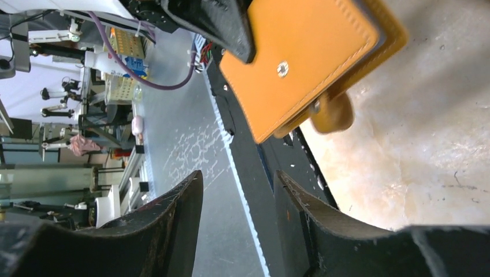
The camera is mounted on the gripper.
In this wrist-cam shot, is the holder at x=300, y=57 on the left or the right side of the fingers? right
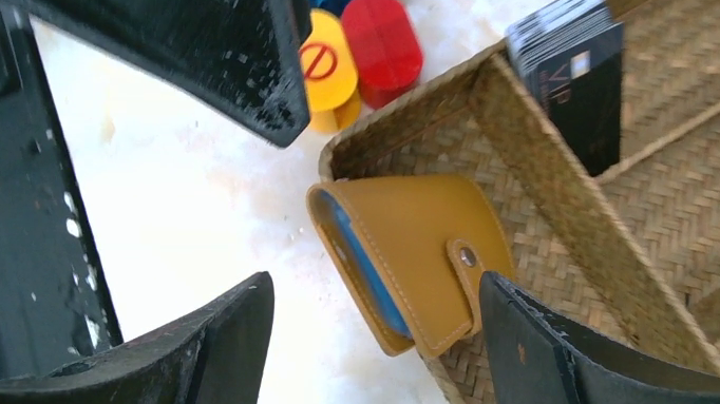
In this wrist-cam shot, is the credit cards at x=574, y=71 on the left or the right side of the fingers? right
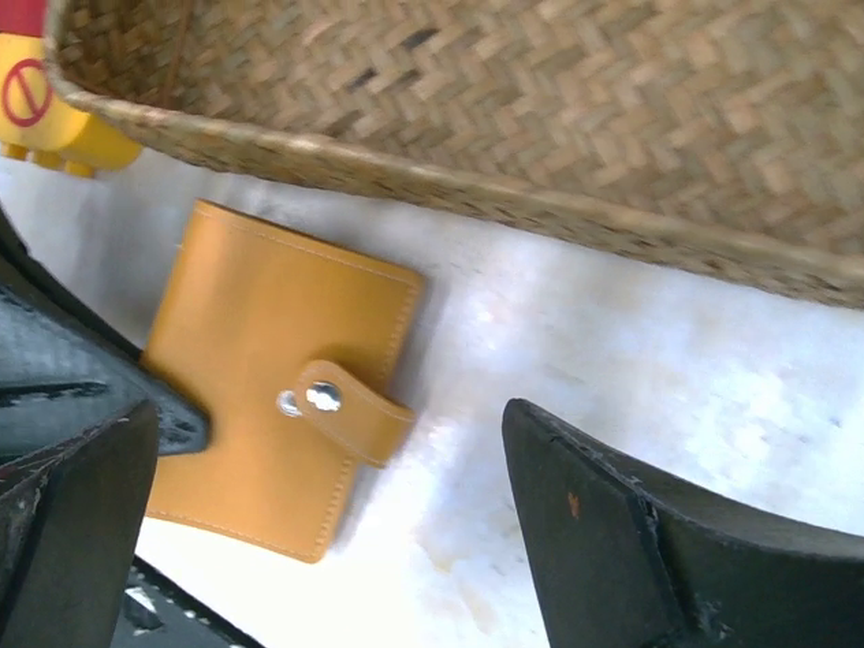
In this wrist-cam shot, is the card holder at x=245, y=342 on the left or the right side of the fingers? left
